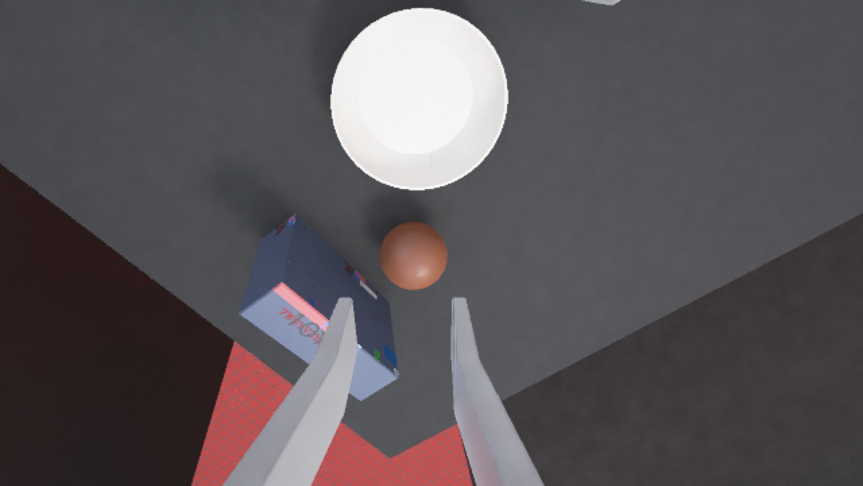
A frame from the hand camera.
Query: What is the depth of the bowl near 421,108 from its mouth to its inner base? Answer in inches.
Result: 0.8 in
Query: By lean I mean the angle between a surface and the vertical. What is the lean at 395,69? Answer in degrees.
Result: 90°
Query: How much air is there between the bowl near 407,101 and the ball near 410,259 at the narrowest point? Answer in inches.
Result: 1.0 in
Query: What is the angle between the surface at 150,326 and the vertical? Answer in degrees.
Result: 0°
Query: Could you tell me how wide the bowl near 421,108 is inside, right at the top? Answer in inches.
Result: 3.5 in
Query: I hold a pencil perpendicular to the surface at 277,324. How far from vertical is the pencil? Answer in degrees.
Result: 0°
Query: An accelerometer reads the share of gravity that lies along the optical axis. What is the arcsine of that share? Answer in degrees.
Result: 57°
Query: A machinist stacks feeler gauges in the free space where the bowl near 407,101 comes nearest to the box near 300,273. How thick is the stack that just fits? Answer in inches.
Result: 2.2 in
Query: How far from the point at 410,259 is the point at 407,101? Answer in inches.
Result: 3.5 in
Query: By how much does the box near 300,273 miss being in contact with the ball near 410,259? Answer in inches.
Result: 0.9 in
